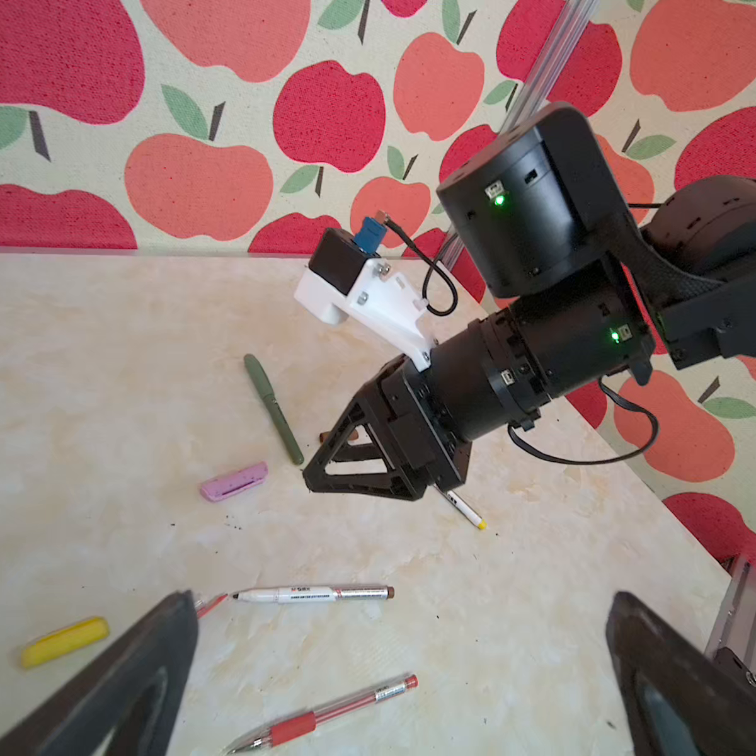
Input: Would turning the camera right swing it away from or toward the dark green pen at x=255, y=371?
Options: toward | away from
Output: away from
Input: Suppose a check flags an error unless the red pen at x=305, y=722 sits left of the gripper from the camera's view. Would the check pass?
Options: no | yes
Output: yes
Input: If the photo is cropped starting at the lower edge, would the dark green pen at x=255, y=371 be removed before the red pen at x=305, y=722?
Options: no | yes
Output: no
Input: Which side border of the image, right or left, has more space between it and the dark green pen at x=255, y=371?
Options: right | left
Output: right
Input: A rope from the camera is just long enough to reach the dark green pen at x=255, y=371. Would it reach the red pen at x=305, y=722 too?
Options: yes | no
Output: yes
